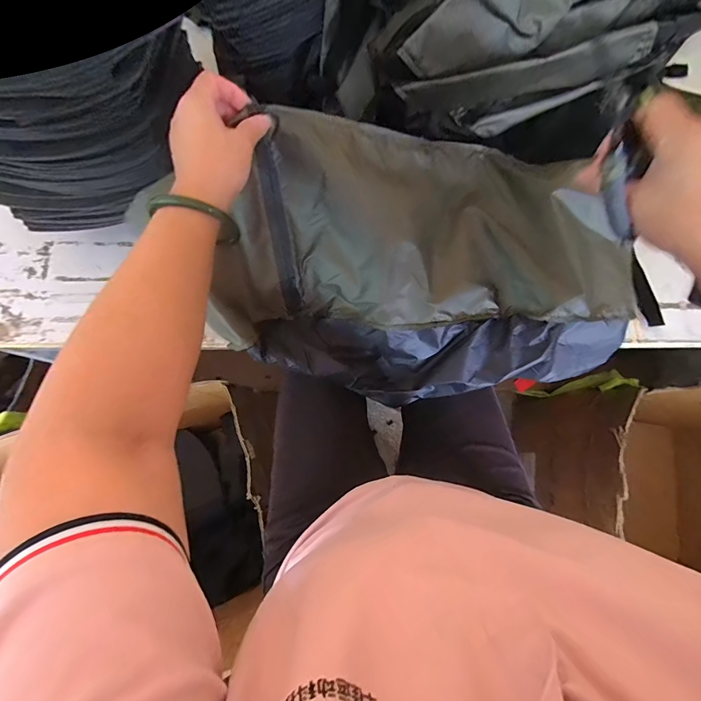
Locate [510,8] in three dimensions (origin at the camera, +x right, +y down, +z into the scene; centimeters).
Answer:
(16.1, -34.5, 35.5)

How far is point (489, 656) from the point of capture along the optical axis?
173 millimetres

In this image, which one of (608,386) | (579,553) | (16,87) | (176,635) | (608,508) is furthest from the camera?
(608,386)

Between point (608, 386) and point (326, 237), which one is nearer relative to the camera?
point (326, 237)

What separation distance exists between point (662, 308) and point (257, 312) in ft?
1.774

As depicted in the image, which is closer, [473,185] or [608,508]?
[473,185]

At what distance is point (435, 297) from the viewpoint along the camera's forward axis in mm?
418

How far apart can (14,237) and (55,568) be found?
0.525 meters

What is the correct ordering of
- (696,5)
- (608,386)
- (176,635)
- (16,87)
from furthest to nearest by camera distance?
(608,386) → (696,5) → (16,87) → (176,635)

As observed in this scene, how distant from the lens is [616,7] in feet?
1.196

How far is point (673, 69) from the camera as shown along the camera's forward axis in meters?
0.580

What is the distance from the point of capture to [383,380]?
0.473 m

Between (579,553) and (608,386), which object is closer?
(579,553)

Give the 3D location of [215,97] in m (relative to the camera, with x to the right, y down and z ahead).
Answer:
(-0.119, -0.223, 0.310)

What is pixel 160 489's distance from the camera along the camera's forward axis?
0.212m

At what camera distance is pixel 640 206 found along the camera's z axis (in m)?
0.267

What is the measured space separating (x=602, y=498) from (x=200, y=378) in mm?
980

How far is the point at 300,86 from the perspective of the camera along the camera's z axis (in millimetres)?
485

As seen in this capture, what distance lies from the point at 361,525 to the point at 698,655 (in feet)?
0.726

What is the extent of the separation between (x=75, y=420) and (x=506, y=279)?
1.441ft

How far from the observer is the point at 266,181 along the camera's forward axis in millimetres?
377

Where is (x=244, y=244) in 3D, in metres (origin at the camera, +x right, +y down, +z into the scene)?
(-0.120, -0.119, 0.397)

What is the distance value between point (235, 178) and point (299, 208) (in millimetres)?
96
